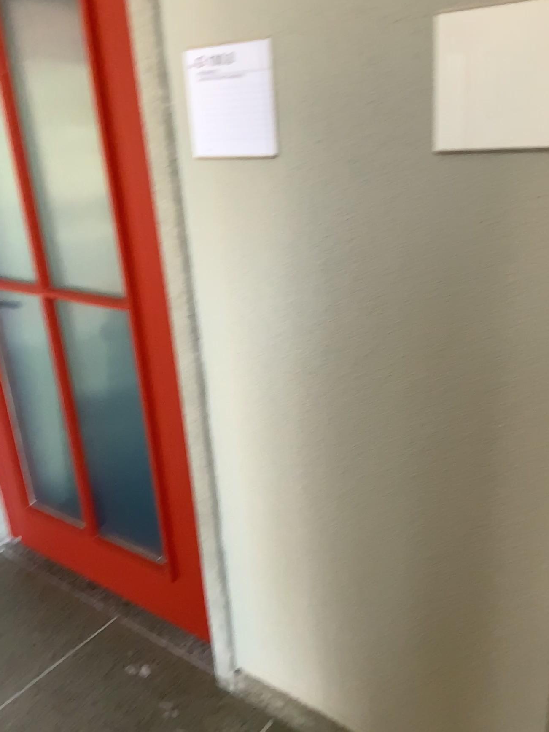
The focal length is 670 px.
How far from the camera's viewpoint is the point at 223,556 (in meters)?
1.82

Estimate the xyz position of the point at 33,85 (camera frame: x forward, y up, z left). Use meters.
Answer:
(2.87, 1.21, 1.04)

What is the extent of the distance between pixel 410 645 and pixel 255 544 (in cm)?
44

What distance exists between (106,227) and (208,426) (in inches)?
74.6

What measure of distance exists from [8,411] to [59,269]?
60 cm

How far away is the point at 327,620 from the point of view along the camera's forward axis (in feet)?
5.42

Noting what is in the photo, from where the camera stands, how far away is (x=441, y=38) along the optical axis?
1.04m

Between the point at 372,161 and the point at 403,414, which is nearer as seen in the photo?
the point at 372,161

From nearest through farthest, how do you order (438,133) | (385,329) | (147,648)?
(438,133), (385,329), (147,648)

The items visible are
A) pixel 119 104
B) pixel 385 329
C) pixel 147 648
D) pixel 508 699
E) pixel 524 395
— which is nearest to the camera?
pixel 524 395

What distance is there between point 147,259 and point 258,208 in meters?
0.45

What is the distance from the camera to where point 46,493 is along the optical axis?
2.86 metres

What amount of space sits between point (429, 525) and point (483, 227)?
612 mm

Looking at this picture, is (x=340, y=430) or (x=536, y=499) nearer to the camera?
(x=536, y=499)

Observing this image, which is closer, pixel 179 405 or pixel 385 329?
pixel 385 329

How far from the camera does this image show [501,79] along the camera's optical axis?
1.01 metres

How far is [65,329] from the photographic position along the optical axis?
2.07 metres

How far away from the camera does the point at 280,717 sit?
1868mm

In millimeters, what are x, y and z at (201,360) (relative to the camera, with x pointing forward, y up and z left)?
(1599, 13, 173)

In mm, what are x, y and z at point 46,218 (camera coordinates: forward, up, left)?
(2670, 587, 907)

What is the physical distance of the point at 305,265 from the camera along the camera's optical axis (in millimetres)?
1339

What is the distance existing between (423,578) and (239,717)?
0.82 m

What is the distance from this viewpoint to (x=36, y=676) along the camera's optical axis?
2092 millimetres
